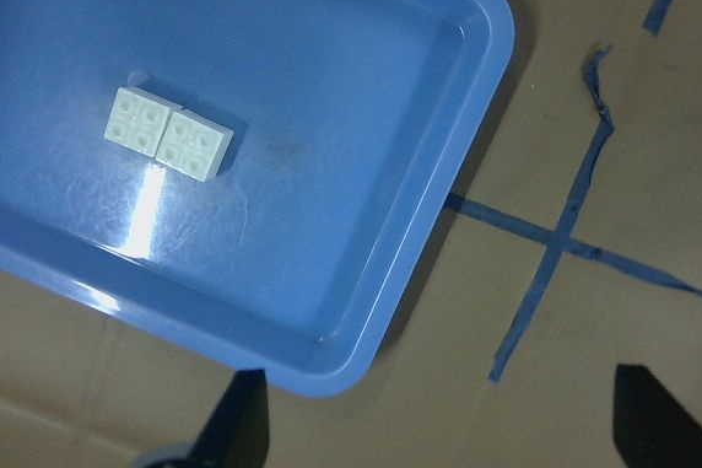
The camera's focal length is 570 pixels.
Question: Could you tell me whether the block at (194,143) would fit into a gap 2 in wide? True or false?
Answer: true

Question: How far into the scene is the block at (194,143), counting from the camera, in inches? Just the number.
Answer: 13.2

